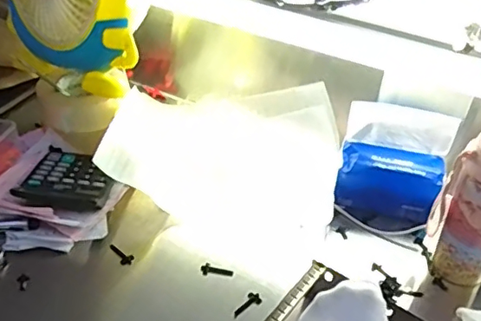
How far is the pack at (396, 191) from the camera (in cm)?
75.8
